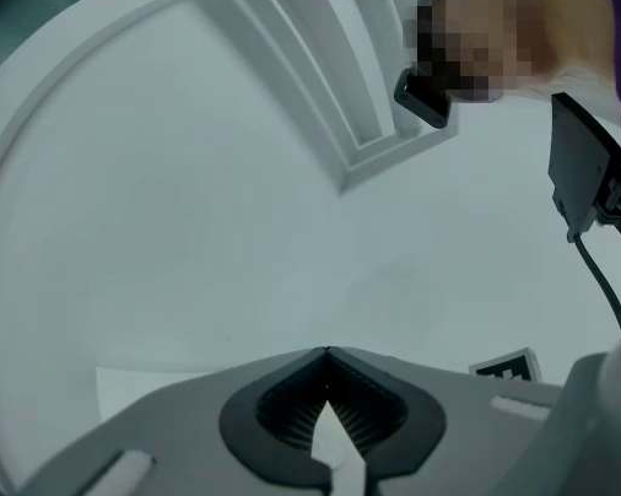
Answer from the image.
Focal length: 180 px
What's the distance from my viewpoint to the spot at pixel <446, 182> in m? Round it. Leave out the unit.

0.62

the camera and the spot at pixel <171, 344> less than 0.8 meters apart? Answer yes or no.

yes

For this photo, is the spot at pixel <430, 154> or the spot at pixel <485, 341> closer to the camera?

spot at pixel <485, 341>

At what distance from the camera does the spot at pixel <188, 161> appear in m? Round it. Leave out the unit.

0.36

Give me the range from the camera to the spot at pixel <480, 322>. (in m) Round it. Leave out the unit.

0.40

From this vantage point, how far off is the spot at pixel <195, 259> in m? Round it. Leave out the unit.

0.42

